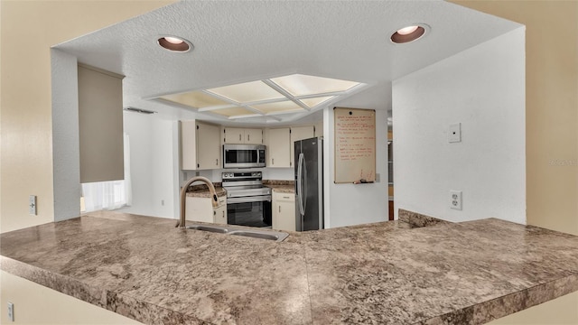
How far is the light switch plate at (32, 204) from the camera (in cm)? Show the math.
Endpoints: (33, 195), (33, 215)
Real size ≈ 12.1 cm
Apparent size = 215 - 195 = 20 px
Focal length ≈ 230 px
Distance from the camera = focal length * real size / apparent size = 230 * 12.1 / 20 = 139.2 cm
